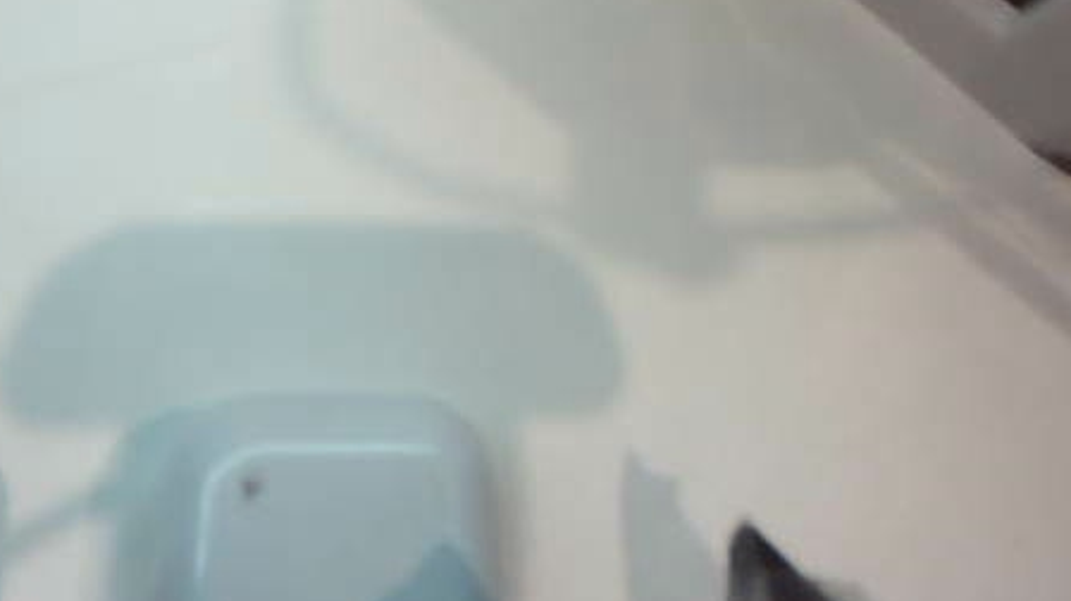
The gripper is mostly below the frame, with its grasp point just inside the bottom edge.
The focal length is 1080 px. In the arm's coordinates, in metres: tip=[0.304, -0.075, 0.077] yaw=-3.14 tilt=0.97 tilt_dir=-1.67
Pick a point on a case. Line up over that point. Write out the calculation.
Case: pixel (316, 544)
Spot straight below the gripper: (273, 598)
Offset right in the image ~ 0.004 m
Offset up in the image ~ 0.006 m
Image right, in the arm's axes = (cos(yaw), sin(yaw)) = (cos(-3.14), sin(-3.14)) = (-1.000, -0.002)
Image up, in the arm's axes = (-sin(yaw), cos(yaw)) = (0.002, -1.000)
Move = offset right * image right + offset up * image up = 0.004 * (-1.000, -0.002) + 0.006 * (0.002, -1.000) = (-0.004, -0.006) m
Target = tip + move = (0.304, -0.075) + (-0.004, -0.006) = (0.300, -0.081) m
Distance to move = sqrt((-0.004)**2 + (-0.006)**2) = 0.007 m
Already lined up (within 0.02 m)? 0.007 < 0.02, so yes
